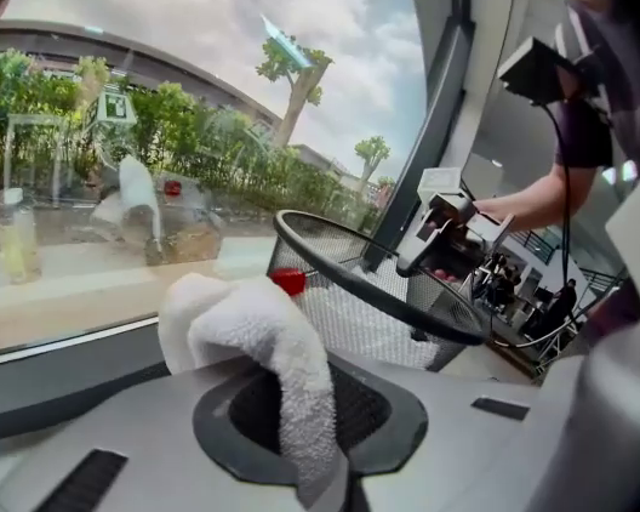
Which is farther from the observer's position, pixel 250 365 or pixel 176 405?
pixel 250 365

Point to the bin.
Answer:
(384, 306)

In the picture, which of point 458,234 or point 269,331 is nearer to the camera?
point 269,331

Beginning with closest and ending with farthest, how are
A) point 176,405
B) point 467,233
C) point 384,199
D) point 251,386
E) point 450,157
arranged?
point 176,405 → point 251,386 → point 467,233 → point 384,199 → point 450,157

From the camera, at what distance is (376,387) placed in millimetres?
65

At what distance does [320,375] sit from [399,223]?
112.5 cm

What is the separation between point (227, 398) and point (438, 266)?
1.012 ft

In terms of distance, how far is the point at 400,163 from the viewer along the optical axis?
918mm

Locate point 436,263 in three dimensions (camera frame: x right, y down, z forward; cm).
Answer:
(18.4, 1.1, 26.6)

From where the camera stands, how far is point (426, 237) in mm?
248

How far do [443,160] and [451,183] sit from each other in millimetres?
1759

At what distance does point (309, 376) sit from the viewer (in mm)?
73

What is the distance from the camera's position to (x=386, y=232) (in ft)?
3.512

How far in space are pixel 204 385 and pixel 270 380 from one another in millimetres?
31

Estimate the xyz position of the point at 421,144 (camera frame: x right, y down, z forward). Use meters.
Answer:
(0.590, -0.634, 0.907)

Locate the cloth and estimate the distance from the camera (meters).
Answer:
(263, 342), 0.075 meters

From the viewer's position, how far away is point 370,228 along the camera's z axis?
1.024m

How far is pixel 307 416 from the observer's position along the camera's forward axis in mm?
69

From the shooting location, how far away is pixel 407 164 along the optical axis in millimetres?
935
